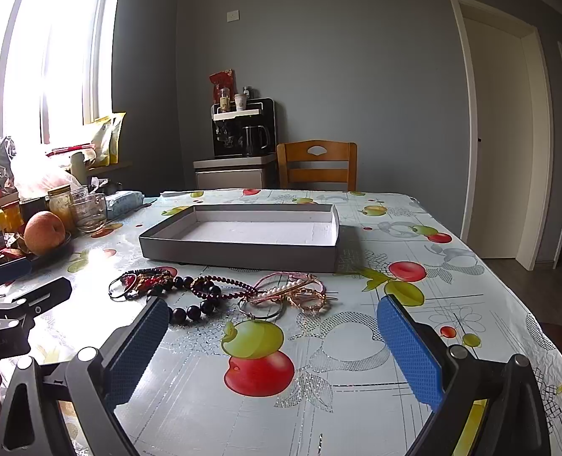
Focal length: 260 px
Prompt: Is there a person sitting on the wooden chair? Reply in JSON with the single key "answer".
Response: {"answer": "no"}

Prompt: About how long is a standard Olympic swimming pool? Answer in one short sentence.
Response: An Olympic swimming pool is 50 metres long.

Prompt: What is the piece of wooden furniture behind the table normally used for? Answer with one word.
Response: Sitting

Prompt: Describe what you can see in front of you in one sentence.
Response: A table with a fruit-patterned cover holds a shallow grey tray and a pile of beaded jewellery, with a wooden chair and a grey wall behind it.

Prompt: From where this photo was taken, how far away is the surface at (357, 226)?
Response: 0.476m

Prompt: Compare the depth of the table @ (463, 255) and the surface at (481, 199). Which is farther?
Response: The surface at (481, 199)

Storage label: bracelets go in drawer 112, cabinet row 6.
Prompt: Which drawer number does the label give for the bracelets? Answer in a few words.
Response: Drawer 112

